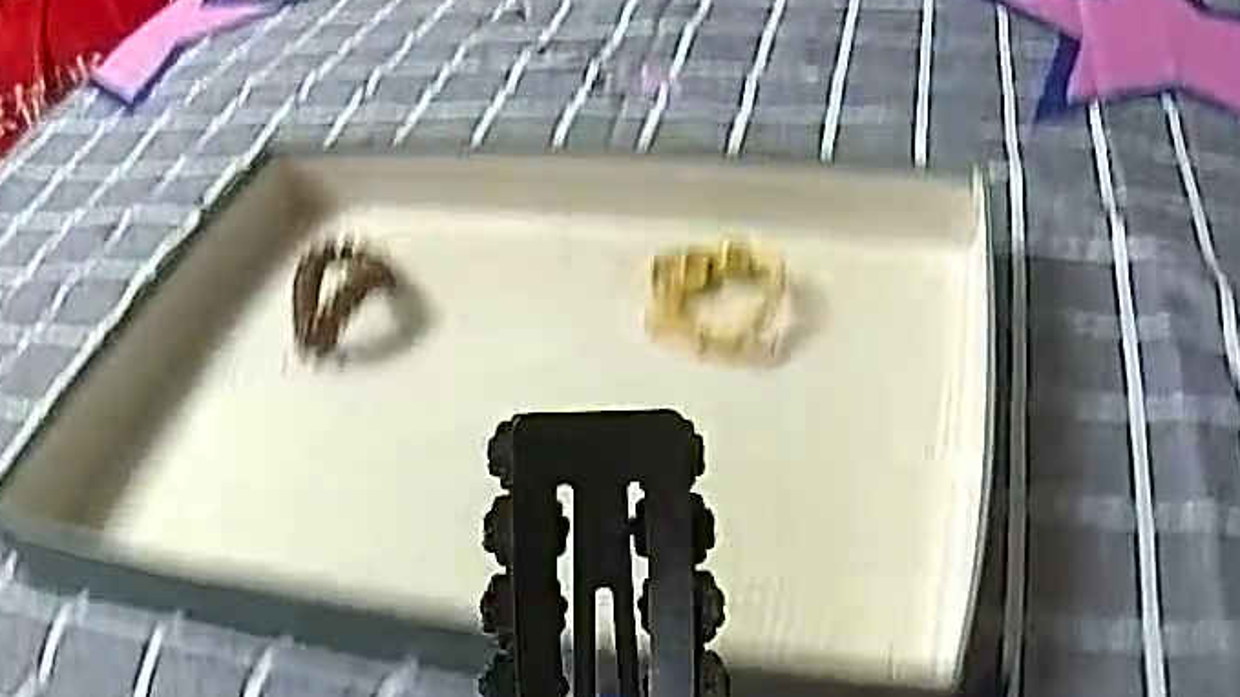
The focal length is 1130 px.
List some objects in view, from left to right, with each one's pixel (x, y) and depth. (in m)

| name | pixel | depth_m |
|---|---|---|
| brown bracelet | [333, 280] | 0.407 |
| yellow bracelet | [682, 280] | 0.381 |

